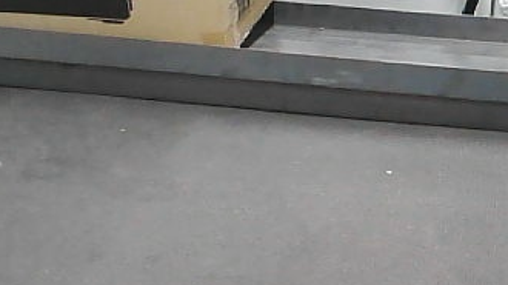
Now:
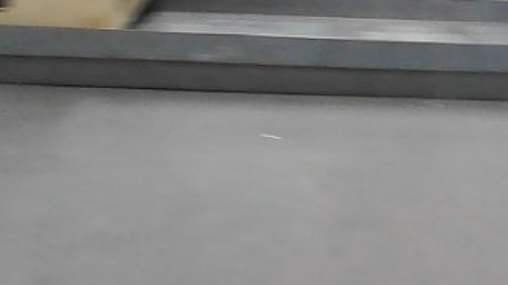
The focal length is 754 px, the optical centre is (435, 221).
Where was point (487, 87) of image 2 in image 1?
out of view
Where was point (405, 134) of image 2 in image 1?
out of view
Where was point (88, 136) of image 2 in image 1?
[200, 161]
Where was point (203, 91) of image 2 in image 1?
[318, 116]
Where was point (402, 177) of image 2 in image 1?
out of view
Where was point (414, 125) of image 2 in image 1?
out of view
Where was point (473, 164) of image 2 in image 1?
out of view
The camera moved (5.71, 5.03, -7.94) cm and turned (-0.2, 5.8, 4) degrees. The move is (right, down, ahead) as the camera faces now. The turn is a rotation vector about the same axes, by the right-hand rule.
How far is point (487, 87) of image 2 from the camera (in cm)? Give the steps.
Match in image 1: out of view, so can't triangulate
Depth by eye ≈ 100.0 cm
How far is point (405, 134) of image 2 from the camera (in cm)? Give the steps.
Match in image 1: out of view, so can't triangulate
Depth by eye ≈ 91.4 cm
